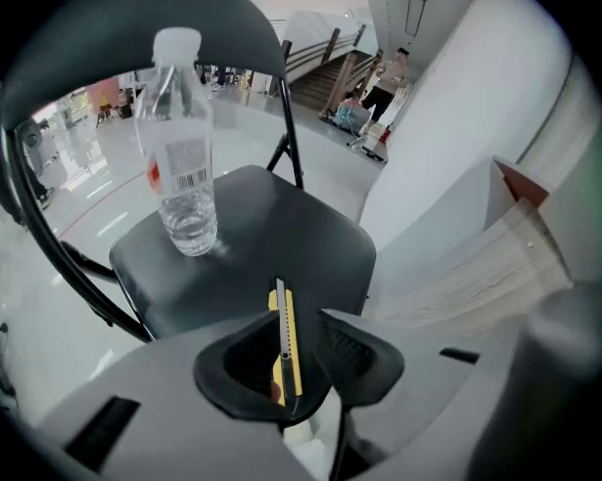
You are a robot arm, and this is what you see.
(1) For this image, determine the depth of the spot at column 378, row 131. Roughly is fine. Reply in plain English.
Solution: Roughly 2.68 m.
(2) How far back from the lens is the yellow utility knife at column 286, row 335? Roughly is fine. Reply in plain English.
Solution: The yellow utility knife at column 286, row 335 sits about 0.15 m away.
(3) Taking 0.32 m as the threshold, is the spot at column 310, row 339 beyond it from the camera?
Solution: no
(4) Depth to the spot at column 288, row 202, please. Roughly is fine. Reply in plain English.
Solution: About 0.30 m from the camera.
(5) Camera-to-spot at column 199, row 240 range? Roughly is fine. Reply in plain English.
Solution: Its depth is about 0.16 m.
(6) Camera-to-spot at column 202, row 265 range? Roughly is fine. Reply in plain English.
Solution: Its depth is about 0.17 m.
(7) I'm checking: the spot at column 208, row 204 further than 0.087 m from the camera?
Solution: yes
